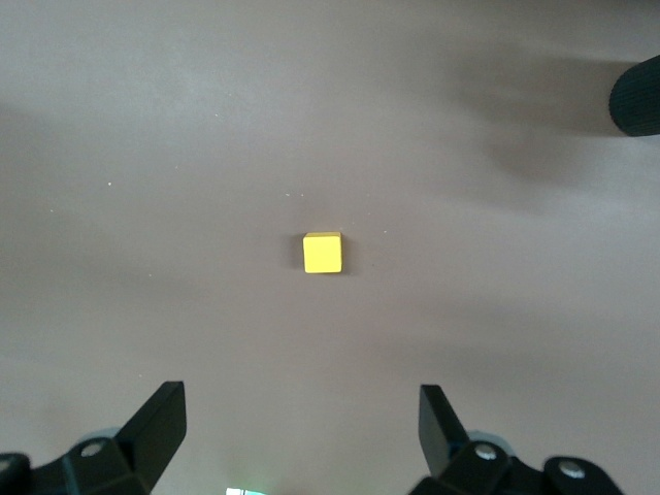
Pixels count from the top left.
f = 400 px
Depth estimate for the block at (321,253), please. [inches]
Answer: Measured from the camera, the block at (321,253) is 21.4 in away.
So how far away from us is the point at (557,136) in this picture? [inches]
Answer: The point at (557,136) sits 21.7 in from the camera.
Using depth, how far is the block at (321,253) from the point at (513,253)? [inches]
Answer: Measured in 3D, the distance from the block at (321,253) to the point at (513,253) is 11.1 in.
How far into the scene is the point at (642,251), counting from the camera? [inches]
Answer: Along the camera's viewing axis, the point at (642,251) is 22.5 in out.
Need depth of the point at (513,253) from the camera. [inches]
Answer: The range from the camera to the point at (513,253) is 22.9 in.
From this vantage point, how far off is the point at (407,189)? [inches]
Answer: From the lens, the point at (407,189) is about 22.5 in away.
